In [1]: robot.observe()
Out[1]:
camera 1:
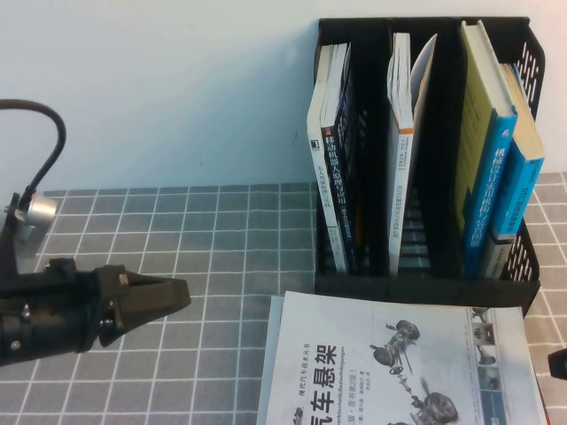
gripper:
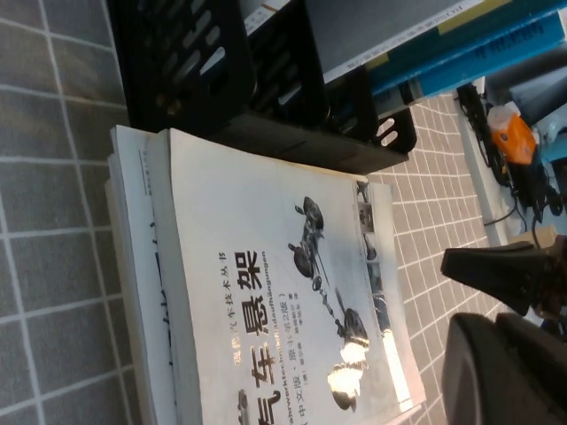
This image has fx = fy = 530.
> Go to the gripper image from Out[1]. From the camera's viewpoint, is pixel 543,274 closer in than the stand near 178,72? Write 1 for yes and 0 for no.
0
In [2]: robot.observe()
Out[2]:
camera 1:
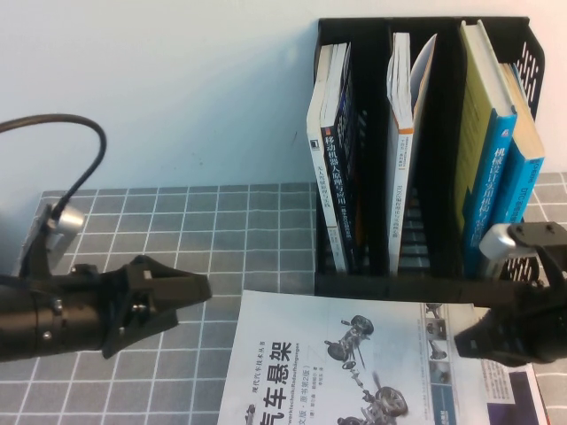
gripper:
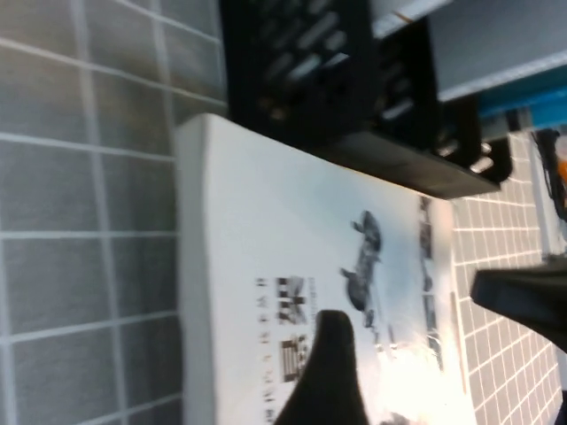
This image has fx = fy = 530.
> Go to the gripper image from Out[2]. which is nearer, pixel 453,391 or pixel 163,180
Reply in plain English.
Pixel 163,180, I think.
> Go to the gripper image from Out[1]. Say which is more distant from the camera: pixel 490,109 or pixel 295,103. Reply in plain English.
Pixel 490,109, it's more distant.
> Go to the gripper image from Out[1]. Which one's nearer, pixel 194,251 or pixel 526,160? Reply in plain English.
Pixel 194,251, by the look of it.
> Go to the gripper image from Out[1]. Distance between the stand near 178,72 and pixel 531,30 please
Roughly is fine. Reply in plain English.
~0.25m
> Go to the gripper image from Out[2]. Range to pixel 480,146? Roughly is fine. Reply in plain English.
About 0.41m from the camera.
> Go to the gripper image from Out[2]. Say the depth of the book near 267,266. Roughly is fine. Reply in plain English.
Somewhere near 0.24m.
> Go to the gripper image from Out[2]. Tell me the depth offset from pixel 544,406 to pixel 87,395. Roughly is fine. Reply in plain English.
Depth difference is -0.60m.
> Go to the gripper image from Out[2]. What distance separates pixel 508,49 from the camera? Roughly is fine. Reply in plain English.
That's 0.32m.
